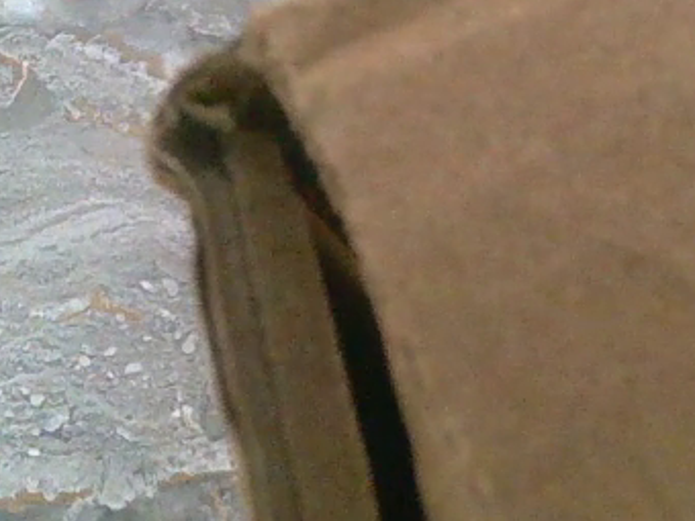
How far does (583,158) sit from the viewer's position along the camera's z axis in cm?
5.4

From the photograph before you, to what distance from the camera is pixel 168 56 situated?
0.781 ft

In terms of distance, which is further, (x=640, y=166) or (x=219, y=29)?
(x=219, y=29)

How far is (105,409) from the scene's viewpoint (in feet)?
0.753

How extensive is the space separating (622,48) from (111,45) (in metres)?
0.203

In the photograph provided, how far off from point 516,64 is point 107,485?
0.662ft

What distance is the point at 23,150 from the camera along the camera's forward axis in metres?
0.227

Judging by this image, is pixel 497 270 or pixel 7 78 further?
pixel 7 78

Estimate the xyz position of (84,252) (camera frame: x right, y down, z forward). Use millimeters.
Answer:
(-71, -3, 230)

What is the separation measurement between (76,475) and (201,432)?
0.108ft

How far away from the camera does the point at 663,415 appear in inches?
1.97

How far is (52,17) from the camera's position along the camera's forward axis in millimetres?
230

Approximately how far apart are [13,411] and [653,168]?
20.6 centimetres

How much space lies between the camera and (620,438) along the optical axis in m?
0.050

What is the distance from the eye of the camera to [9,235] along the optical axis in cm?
22.5

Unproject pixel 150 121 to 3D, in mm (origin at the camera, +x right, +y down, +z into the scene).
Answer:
(-55, -40, 234)

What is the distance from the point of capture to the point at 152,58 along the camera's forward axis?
0.777ft

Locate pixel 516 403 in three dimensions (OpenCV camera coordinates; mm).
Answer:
(11, 9, 52)

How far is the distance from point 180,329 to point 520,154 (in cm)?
19.1

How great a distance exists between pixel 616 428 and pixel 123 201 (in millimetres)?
201
